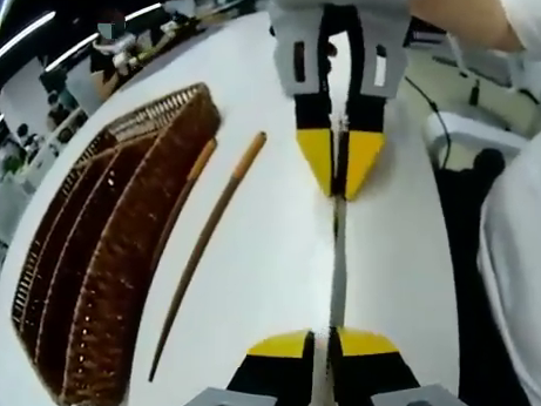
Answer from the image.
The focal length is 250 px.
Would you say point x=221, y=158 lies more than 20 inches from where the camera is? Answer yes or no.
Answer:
No
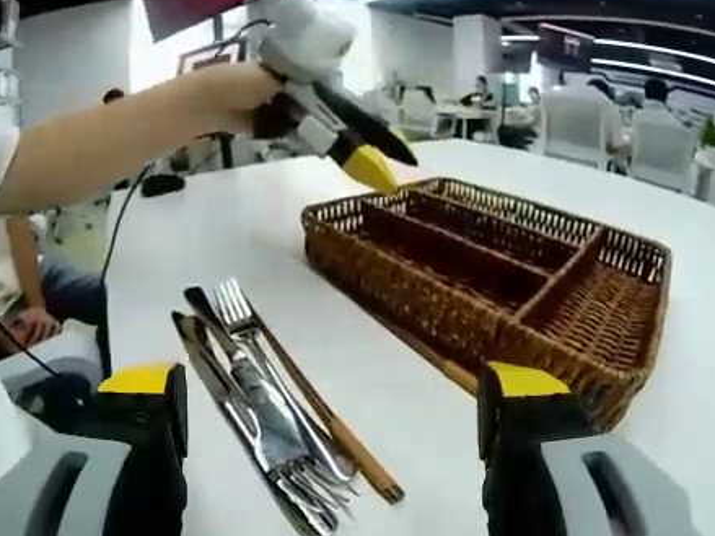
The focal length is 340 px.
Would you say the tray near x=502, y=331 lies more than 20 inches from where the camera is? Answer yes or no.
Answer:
No
